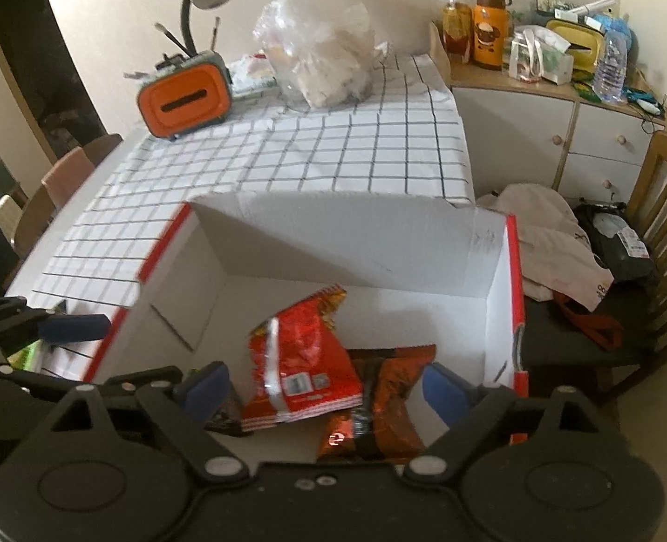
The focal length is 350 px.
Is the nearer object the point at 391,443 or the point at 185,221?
the point at 391,443

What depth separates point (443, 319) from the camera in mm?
298

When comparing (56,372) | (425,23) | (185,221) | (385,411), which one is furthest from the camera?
(425,23)

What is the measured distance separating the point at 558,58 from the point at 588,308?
536mm

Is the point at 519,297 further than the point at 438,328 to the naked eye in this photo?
No

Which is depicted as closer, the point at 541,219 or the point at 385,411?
the point at 385,411

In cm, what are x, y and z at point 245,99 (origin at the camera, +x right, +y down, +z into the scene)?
(-20.2, -39.8, 71.7)

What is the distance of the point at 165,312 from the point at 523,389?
273mm

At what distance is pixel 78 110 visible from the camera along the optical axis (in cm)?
245.8

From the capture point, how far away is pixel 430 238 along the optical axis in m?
0.266

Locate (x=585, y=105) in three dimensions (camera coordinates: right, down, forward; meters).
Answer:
(0.539, -0.362, 0.535)

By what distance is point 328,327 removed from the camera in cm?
26.2

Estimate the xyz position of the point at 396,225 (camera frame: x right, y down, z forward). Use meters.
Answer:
(0.049, -0.036, 0.266)

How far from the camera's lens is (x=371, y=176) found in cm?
45.1

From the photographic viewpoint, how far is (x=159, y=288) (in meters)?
0.265

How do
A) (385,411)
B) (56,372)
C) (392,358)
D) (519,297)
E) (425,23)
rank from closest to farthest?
(519,297) → (385,411) → (392,358) → (56,372) → (425,23)

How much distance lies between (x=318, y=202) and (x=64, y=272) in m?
0.468

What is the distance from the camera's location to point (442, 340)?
0.286 m

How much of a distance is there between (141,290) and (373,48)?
590 millimetres

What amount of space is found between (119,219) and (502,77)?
79.3 centimetres

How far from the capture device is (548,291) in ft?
1.959

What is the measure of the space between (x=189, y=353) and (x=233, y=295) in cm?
7.8

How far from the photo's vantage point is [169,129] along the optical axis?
24.53 inches
